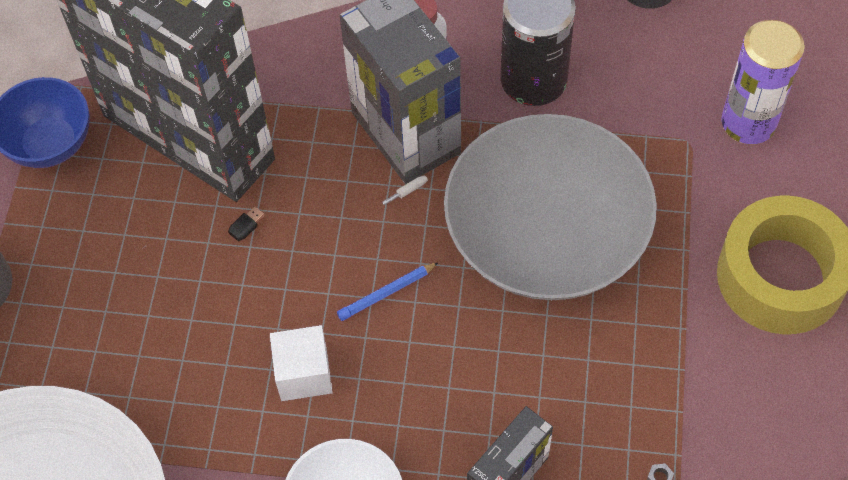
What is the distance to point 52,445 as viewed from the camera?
48.58 inches

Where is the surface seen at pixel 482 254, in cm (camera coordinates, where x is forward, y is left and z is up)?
(129.5, -5.3, -1.3)

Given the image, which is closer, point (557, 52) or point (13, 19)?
point (557, 52)

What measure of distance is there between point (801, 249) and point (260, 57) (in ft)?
1.835

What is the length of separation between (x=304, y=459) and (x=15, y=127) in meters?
0.455

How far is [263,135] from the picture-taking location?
1.320m

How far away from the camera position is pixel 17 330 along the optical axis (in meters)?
1.291

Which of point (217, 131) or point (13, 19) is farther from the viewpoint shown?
point (13, 19)

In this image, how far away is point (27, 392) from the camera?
121.6 cm

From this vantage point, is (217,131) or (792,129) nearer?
(217,131)

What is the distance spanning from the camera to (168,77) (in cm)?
121.1

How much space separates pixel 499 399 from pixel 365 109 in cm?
30.4

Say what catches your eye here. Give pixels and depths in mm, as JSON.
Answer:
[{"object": "bowl", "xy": [550, 206], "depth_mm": 1334}, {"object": "pencil", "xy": [384, 291], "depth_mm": 1290}]

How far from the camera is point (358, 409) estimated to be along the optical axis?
1.247 m

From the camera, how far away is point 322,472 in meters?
1.212

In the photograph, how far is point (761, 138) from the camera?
53.33 inches

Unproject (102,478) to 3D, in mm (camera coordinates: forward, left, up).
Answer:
(1219, 275, -204)

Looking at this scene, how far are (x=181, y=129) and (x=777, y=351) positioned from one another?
570mm
